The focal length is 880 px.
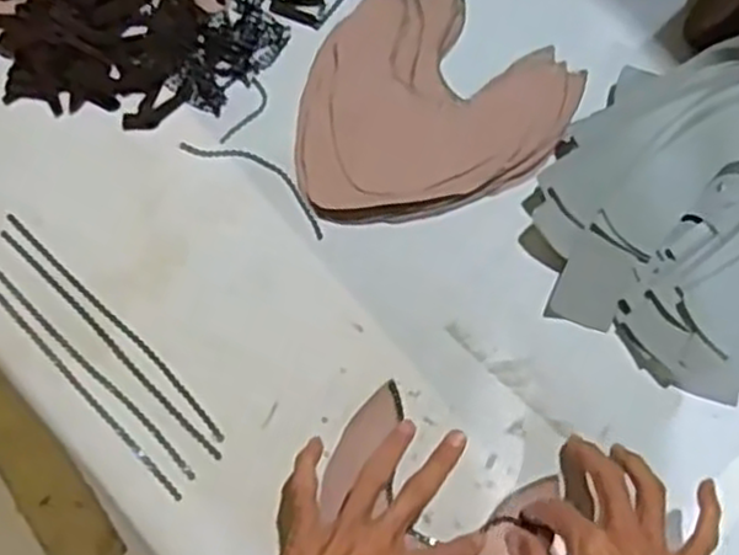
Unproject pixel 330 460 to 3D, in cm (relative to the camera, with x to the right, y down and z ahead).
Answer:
(-2.7, 12.7, 62.3)

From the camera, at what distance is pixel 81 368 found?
649mm

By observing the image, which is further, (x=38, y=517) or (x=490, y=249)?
(x=38, y=517)

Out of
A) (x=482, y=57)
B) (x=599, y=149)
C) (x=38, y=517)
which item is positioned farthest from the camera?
(x=38, y=517)

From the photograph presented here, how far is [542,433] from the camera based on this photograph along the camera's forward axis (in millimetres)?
631

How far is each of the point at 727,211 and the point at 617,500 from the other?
21.7 cm

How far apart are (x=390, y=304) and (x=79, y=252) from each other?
237mm

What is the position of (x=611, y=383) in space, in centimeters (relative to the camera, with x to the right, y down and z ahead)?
(17.6, 7.7, 63.7)

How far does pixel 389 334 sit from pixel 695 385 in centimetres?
22.2

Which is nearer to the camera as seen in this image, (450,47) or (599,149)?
(599,149)

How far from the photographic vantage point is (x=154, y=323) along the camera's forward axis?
659mm

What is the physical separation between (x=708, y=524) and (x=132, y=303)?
425 millimetres

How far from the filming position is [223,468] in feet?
2.06

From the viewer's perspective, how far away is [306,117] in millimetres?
689

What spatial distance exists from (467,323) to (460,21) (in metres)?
0.25

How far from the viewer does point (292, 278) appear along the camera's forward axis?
25.86 inches

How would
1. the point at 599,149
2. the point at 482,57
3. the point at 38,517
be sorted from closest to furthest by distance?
the point at 599,149 → the point at 482,57 → the point at 38,517

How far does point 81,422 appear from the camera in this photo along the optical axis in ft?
2.11

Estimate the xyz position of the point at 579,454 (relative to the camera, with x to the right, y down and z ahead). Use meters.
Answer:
(0.143, 0.120, 0.599)

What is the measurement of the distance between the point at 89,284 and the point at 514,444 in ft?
1.09

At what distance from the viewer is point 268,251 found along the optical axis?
66.2cm

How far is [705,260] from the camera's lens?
61.4cm
